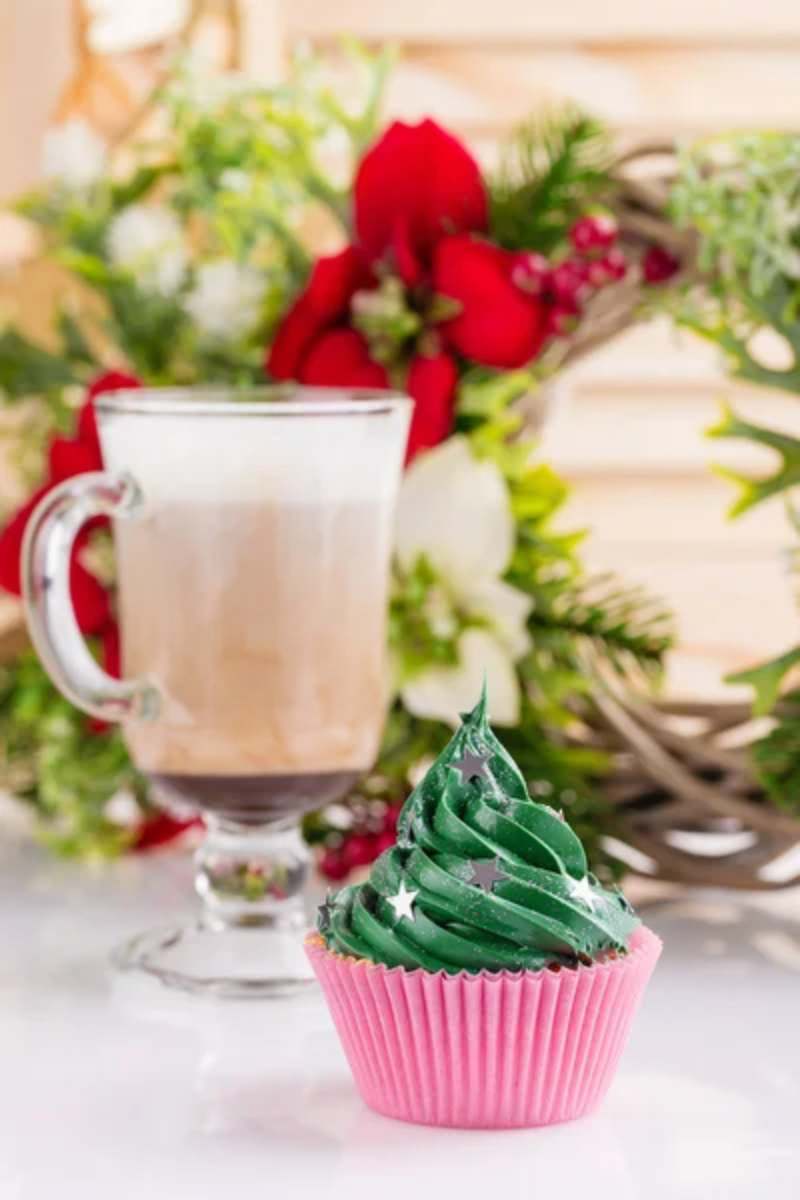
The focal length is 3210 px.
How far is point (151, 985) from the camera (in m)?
0.767
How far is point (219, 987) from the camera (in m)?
0.762
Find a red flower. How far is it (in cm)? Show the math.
Pixel: (403, 237)
Edges: (411, 457), (439, 129)
Span in pixels = sqrt((439 - 411)^2 + (457 - 129)^2) = 329 px
Actual span ≈ 8.9 cm
Distance = focal length * actual span / span in pixels = 3210 * 8.9 / 329 = 86.8 cm
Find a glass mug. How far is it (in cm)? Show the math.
Pixel: (233, 639)
Edges: (233, 393), (233, 993)
Span in pixels = 993 - 393 = 600 px
Actual span ≈ 14.5 cm
Distance = focal length * actual span / span in pixels = 3210 * 14.5 / 600 = 77.6 cm
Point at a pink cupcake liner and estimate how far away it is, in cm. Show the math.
Pixel: (483, 1035)
Edges: (343, 1039), (627, 1035)
Span in pixels = sqrt((627 - 343)^2 + (1039 - 1035)^2) = 284 px
Actual span ≈ 5.7 cm
Distance = focal length * actual span / span in pixels = 3210 * 5.7 / 284 = 64.4 cm
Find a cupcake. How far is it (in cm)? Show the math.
Pixel: (483, 957)
Edges: (483, 697), (495, 1125)
Span in pixels = sqrt((495 - 483)^2 + (1125 - 697)^2) = 428 px
Actual span ≈ 8.6 cm
Distance = focal length * actual span / span in pixels = 3210 * 8.6 / 428 = 64.5 cm
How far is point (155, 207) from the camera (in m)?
0.948
